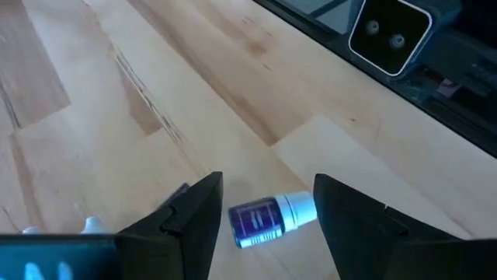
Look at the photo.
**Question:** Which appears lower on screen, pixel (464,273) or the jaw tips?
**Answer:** Pixel (464,273).

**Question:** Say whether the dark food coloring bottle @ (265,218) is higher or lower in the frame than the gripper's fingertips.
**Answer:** Lower.

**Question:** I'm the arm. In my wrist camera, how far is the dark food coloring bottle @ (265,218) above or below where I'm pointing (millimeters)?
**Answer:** Down 28 millimeters.

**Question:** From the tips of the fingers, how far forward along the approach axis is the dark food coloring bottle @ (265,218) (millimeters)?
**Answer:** 15 millimeters.

